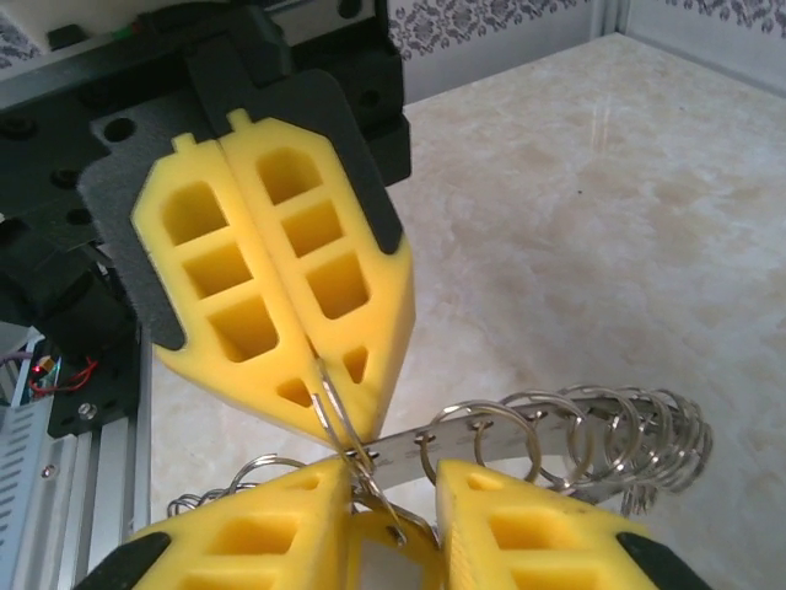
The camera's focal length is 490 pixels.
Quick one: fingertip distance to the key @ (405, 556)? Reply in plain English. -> The gap between the jaw tips and the key @ (405, 556) is about 1.5 centimeters.
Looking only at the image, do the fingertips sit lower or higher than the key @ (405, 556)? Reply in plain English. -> In the image, the fingertips appear higher than the key @ (405, 556).
